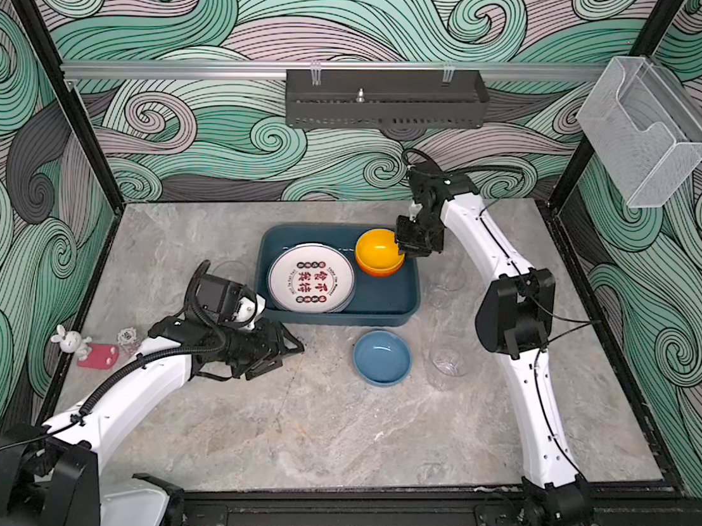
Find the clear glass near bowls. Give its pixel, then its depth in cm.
(450, 361), 93.1 cm
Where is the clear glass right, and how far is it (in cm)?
(444, 280), 106.6 cm
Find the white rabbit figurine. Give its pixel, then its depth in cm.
(69, 340), 89.0 cm
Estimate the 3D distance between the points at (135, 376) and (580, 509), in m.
0.634
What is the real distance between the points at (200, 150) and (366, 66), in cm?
46.5
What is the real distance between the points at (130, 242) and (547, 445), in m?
0.991
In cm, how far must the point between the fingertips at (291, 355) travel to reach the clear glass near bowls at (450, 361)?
33.4
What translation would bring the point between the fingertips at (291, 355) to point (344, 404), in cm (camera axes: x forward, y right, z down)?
6.7, 10.0, 11.2
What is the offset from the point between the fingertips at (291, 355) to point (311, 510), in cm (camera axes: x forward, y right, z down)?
-4.8, 3.6, 25.0
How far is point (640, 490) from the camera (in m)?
0.821
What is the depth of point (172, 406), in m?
0.889
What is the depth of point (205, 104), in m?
1.071
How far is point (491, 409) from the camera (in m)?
0.885
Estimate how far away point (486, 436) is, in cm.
85.1
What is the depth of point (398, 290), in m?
1.043
